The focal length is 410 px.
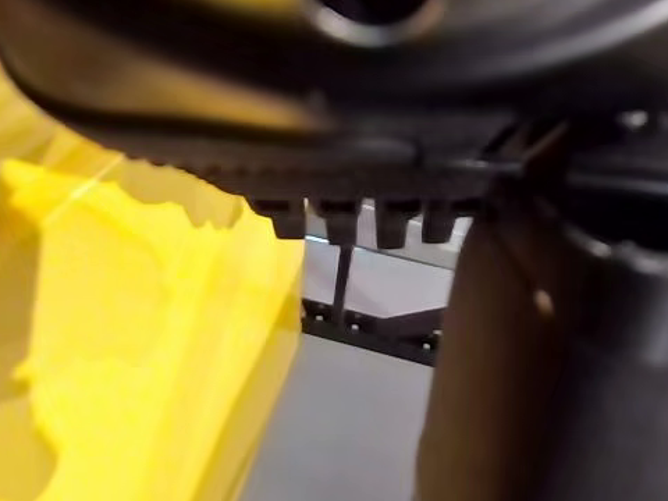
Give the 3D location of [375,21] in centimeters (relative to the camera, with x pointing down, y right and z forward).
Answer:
(-2.4, 0.4, 4.5)

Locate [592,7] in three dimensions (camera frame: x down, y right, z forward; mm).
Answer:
(-24, 25, 40)

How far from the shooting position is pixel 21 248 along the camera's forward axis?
12.8 centimetres

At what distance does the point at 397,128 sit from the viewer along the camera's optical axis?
5.0 centimetres

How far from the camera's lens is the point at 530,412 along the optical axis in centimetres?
4.5

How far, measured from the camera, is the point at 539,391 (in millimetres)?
44

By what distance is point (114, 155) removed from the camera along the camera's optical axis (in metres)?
0.155

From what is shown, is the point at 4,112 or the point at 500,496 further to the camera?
the point at 4,112

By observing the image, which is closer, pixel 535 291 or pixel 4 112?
pixel 535 291

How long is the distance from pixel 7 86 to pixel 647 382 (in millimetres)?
168

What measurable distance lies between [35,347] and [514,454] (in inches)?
5.82

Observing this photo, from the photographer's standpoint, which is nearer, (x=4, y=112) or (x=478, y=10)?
(x=478, y=10)

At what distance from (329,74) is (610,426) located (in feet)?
0.155

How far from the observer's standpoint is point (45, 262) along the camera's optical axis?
136mm

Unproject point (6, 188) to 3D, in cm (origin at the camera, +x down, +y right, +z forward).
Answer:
(-1.6, -8.7, 12.1)

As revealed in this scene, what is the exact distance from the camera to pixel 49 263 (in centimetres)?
13.7

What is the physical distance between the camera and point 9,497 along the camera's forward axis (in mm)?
140

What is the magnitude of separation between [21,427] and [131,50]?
0.145 meters

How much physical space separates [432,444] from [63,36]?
7.1 cm

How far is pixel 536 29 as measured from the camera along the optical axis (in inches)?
1.64

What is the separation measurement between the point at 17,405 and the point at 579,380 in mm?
162
